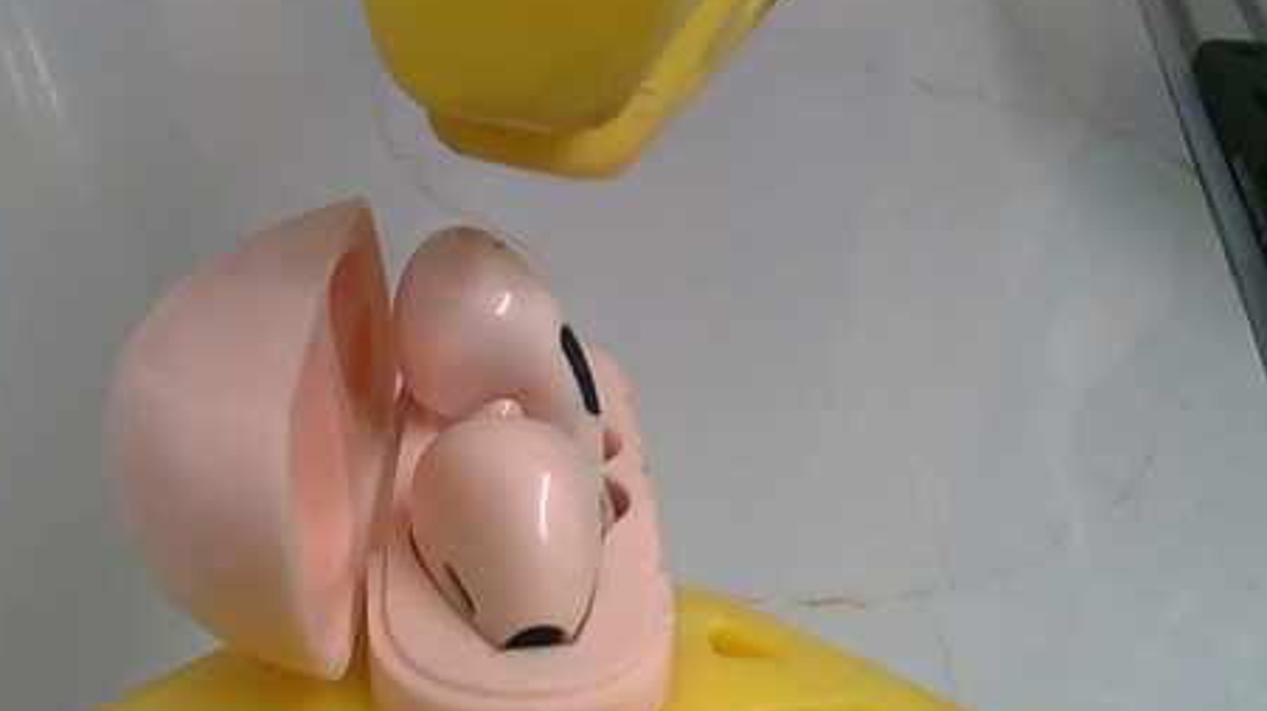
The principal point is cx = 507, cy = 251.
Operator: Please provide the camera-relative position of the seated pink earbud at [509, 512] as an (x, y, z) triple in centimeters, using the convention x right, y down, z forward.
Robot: [0.0, 1.6, 6.9]
